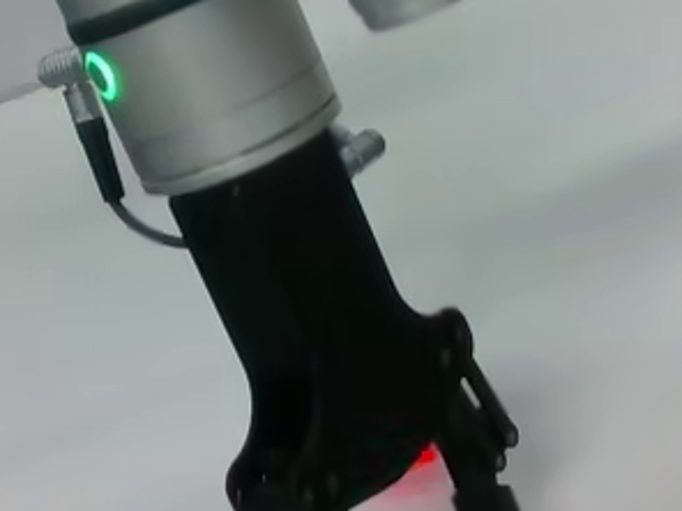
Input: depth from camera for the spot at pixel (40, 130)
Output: approximately 31.3 inches
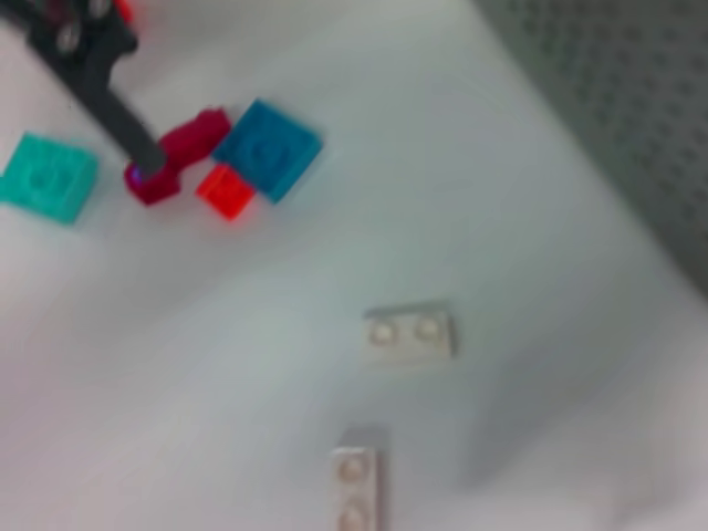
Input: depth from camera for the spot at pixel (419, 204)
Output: approximately 10.2 inches
